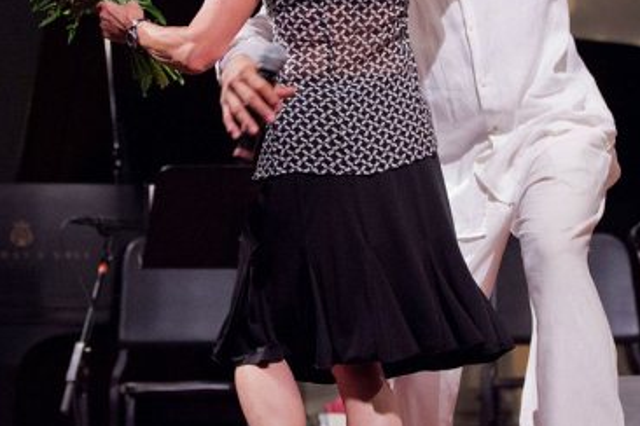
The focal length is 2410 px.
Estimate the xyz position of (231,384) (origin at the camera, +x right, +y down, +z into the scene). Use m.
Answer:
(-0.25, 0.48, 6.78)

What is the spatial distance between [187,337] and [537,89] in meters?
2.45

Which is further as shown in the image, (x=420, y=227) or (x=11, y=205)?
(x=11, y=205)

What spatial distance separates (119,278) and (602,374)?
8.98 ft

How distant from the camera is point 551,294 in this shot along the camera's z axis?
4370mm

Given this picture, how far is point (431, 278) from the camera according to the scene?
414 centimetres

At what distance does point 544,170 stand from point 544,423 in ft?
1.54

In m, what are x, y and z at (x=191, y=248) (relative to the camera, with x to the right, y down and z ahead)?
(-0.31, 0.09, 5.80)

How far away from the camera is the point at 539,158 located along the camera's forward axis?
14.7 ft

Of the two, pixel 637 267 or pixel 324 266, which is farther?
pixel 637 267

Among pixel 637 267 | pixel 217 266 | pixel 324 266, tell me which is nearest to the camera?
pixel 324 266

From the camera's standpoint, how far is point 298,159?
13.6ft

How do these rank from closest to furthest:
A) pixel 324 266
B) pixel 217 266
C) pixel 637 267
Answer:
pixel 324 266 → pixel 217 266 → pixel 637 267

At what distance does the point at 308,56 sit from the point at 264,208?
277 mm

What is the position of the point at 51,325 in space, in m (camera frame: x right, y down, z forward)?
(-0.75, 0.32, 6.80)

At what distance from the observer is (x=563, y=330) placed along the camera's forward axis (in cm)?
435

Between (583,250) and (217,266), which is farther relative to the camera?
(217,266)

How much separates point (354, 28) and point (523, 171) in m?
0.51

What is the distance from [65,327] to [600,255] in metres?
1.54

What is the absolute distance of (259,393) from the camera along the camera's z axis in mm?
4190

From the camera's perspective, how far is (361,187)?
13.6ft

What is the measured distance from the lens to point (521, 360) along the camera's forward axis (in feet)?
27.3

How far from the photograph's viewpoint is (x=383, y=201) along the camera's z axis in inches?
163
